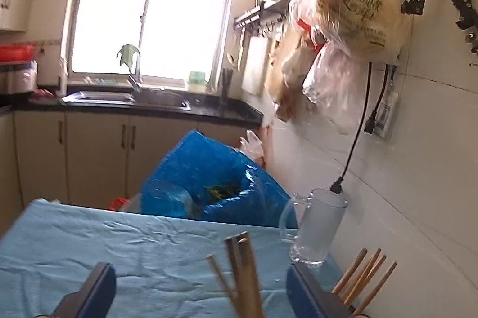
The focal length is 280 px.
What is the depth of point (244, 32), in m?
1.548
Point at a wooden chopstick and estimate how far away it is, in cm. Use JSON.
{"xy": [365, 302], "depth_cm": 21.8}
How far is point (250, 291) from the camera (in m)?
0.216
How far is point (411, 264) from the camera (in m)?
0.443
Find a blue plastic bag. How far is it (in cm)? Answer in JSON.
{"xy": [200, 162], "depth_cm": 85.3}
